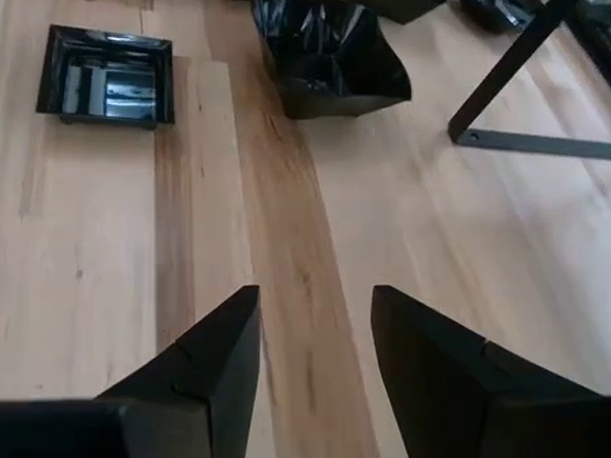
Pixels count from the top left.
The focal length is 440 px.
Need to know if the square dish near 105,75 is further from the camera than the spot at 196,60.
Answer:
no
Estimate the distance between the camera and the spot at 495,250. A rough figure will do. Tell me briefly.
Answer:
10 inches, roughly.
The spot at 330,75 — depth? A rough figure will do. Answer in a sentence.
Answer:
The spot at 330,75 sits about 12 inches away.
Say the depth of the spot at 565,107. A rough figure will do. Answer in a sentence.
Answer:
The depth is 15 inches.
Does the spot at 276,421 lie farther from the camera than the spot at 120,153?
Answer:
no
